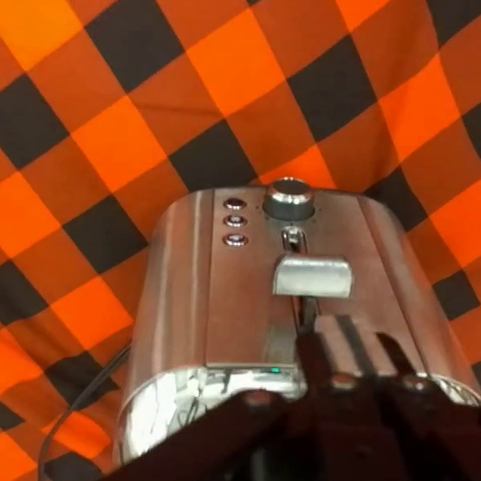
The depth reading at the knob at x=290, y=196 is 12.0 inches.
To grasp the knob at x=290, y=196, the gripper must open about 1.0 inches.
